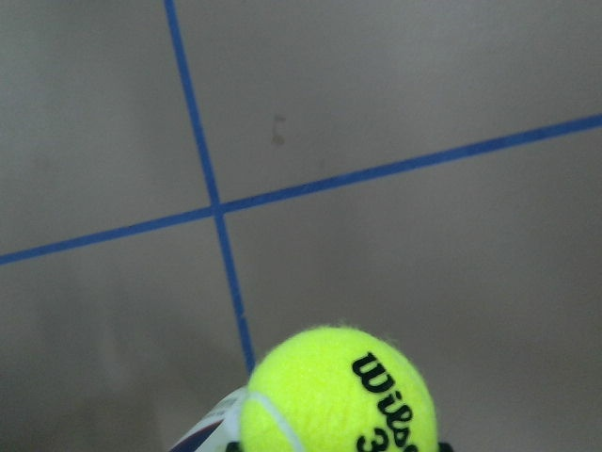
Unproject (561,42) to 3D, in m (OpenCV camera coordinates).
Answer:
(0.206, -0.144, 0.342)

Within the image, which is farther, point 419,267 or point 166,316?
point 166,316

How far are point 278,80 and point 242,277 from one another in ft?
0.604

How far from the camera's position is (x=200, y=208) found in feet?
1.361

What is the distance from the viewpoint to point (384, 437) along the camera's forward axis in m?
0.114

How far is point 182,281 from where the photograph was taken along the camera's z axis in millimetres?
420

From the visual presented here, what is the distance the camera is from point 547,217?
0.345m

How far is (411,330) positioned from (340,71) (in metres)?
0.234

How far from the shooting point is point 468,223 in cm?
35.9

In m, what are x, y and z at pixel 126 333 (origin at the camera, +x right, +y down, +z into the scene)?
(-0.175, 0.110, 0.435)

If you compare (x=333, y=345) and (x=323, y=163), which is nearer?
(x=333, y=345)

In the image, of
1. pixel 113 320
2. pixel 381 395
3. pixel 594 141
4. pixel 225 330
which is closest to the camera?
pixel 381 395

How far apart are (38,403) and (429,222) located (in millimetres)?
444

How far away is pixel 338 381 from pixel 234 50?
357 millimetres

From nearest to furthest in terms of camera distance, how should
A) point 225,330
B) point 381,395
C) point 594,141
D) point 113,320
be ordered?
point 381,395
point 594,141
point 225,330
point 113,320

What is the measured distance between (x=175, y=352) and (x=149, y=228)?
0.407 feet

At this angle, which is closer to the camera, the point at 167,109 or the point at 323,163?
the point at 323,163

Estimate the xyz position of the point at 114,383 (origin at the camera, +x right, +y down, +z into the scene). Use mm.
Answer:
(-189, 161, 439)

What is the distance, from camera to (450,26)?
0.361 meters

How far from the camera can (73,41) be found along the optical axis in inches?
17.56

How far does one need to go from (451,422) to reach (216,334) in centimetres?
22.1

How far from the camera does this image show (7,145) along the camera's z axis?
46.7 centimetres

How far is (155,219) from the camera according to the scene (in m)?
0.426
